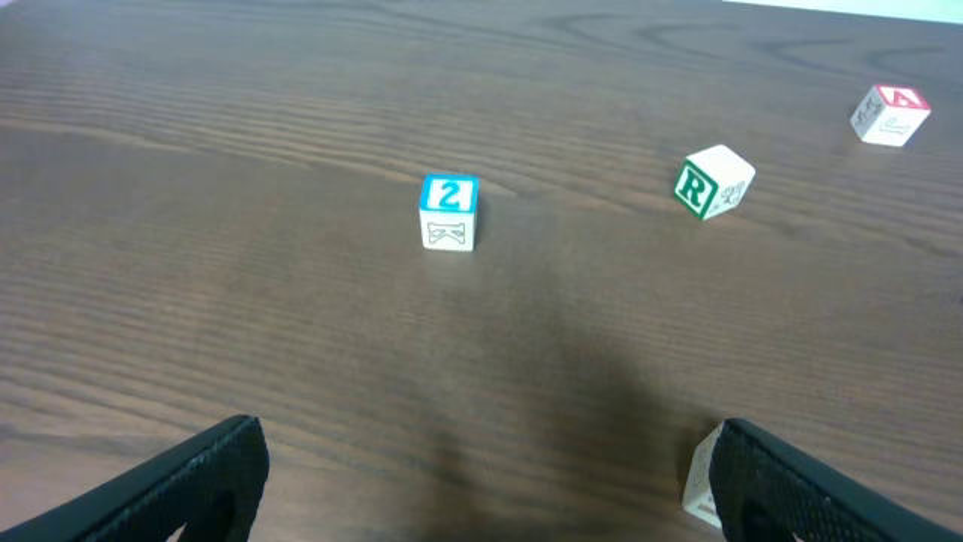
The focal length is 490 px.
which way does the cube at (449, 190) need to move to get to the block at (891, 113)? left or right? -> Right
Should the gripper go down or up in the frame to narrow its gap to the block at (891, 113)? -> Up
